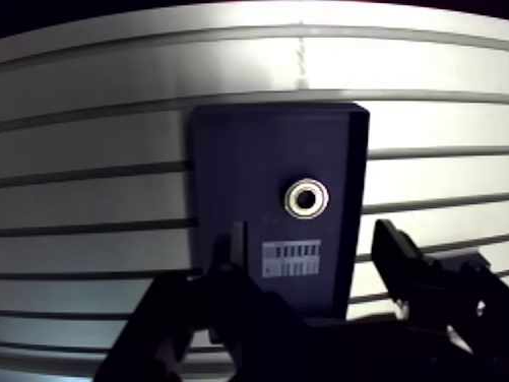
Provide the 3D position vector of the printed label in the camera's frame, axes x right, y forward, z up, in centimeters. (4.3, 33.3, -5.5)
